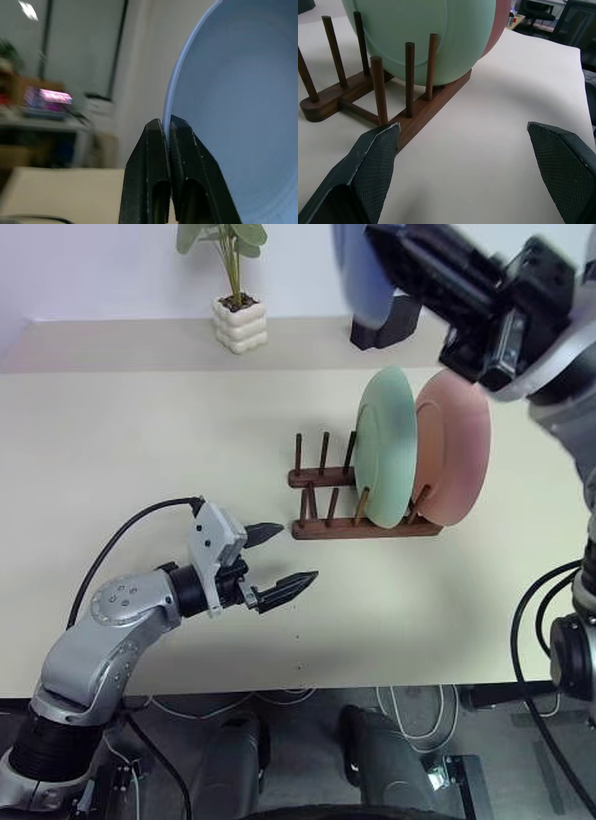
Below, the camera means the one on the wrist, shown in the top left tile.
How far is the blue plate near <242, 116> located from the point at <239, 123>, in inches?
0.2
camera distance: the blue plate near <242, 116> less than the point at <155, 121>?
No.
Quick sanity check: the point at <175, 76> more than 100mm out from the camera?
No.
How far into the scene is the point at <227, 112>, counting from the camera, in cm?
12.2
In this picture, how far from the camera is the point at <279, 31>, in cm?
13.4
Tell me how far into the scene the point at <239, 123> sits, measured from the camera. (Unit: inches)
5.0
